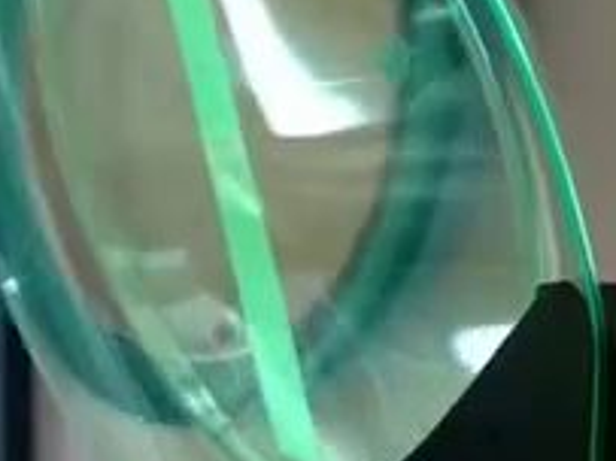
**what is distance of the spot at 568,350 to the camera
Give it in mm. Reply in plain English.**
The camera is separated from the spot at 568,350 by 84 mm.

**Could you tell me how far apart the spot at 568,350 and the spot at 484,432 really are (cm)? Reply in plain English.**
The spot at 568,350 and the spot at 484,432 sit about 1.8 cm from each other.

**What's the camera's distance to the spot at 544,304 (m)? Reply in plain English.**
The spot at 544,304 lies at roughly 0.097 m from the camera.

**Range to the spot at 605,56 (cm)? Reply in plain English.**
The spot at 605,56 appears at a camera distance of 24.4 cm.

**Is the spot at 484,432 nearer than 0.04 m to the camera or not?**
nope

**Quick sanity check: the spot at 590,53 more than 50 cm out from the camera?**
nope

